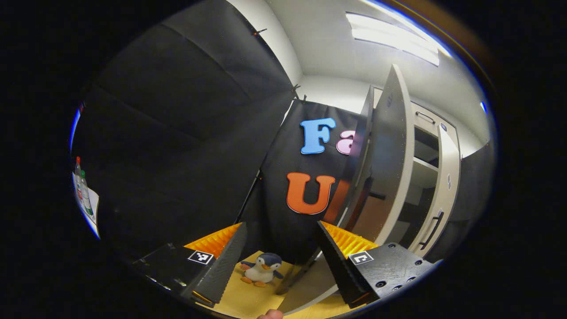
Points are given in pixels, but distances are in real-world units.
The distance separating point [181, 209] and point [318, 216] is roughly 30.5 inches.
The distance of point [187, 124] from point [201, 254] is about 23.5 inches.
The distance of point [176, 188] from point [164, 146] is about 8.9 inches.
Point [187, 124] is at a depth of 18.9 inches.
